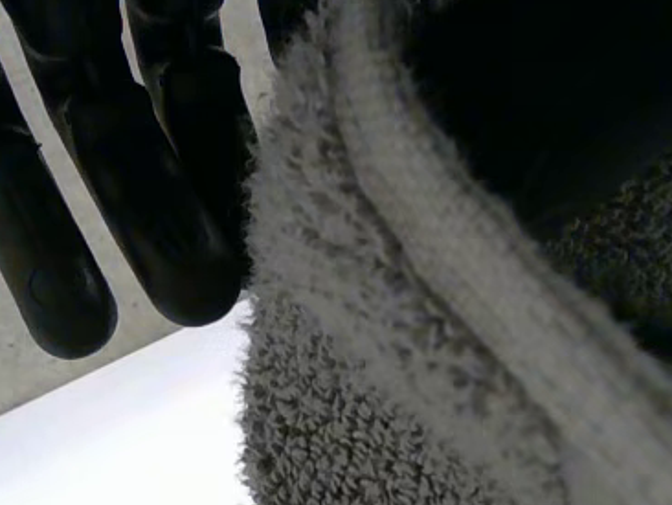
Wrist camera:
depth check: point (67, 382) vs point (100, 423), which is farther
point (67, 382)
I want to know how far point (133, 318) is from the camera. [cm] A rough figure will do.
63 cm
How long would a straight line from point (133, 318) to point (67, 382) be, in cm? A rough figure will do.
8 cm
Between point (76, 421) and point (180, 331), what's closest to the camera?
point (76, 421)
